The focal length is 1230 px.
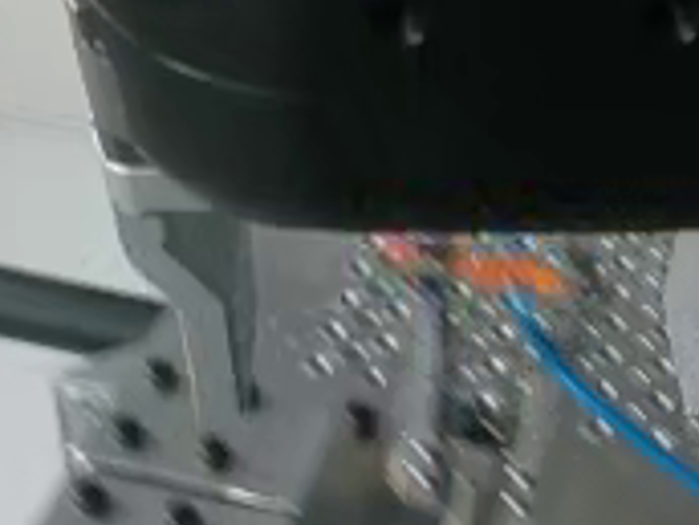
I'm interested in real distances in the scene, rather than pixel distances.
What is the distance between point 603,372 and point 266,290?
0.429 ft

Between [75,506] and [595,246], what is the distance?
24.3 centimetres

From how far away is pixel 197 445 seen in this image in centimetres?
40.4

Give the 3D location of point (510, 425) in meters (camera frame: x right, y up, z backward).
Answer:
(0.055, -0.056, -0.422)

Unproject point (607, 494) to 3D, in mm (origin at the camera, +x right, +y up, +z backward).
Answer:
(84, -76, -398)

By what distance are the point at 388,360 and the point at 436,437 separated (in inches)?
1.77

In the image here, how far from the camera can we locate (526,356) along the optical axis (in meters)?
0.452

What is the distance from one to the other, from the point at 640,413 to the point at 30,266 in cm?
130.4

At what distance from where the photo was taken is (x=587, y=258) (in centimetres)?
50.4

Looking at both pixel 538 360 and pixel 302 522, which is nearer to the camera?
pixel 302 522

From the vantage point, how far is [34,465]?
4.482ft

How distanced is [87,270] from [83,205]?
14.9cm

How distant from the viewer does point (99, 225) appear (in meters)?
1.705

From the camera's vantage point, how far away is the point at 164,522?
0.378 metres

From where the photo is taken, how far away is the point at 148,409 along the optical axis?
416 mm

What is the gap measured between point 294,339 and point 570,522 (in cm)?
12.4

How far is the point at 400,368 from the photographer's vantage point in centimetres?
44.2

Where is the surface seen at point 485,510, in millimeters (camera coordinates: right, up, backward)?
(43, -79, -390)

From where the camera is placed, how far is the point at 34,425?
1.412 metres
